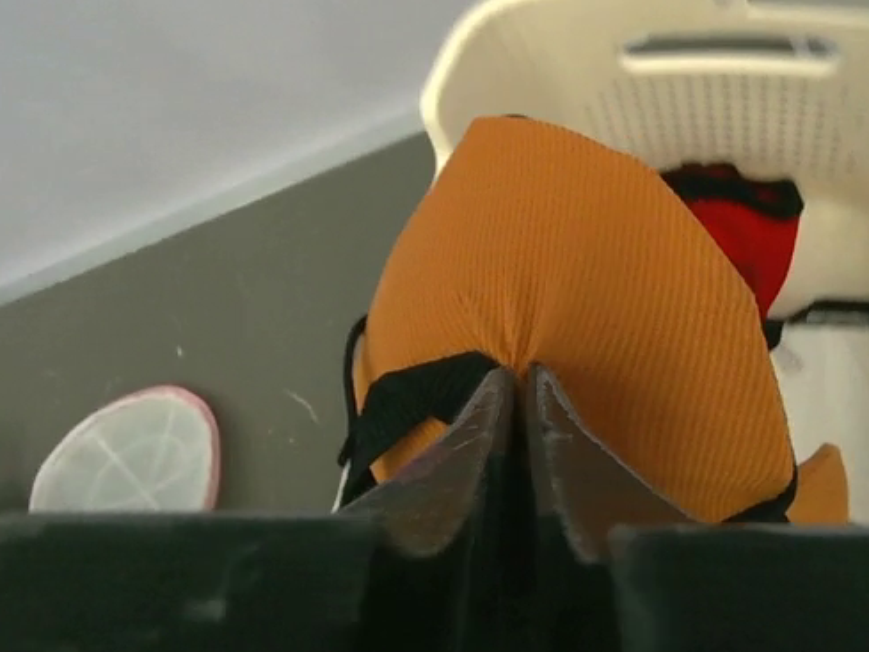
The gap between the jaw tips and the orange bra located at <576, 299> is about 22 mm.
